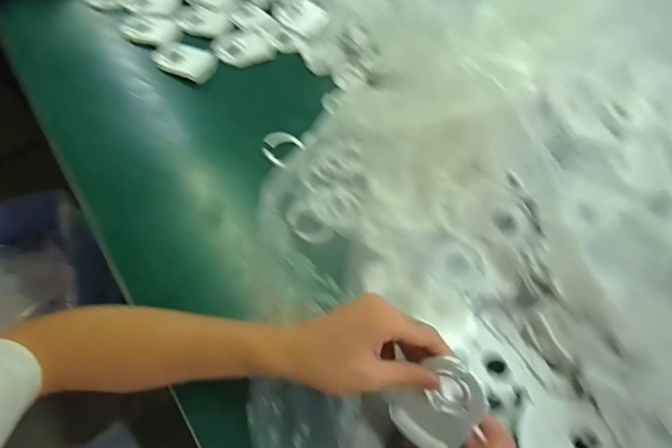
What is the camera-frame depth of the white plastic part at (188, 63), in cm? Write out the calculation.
Edges: (155, 50), (215, 72)
Actual span across the view ≈ 9.5 cm
Span in the image = sqrt((215 - 155)^2 + (72 - 50)^2) = 64 px
Focal length ≈ 400 px
Depth = focal length * actual span / span in the image = 400 * 9.5 / 64 = 59.4 cm
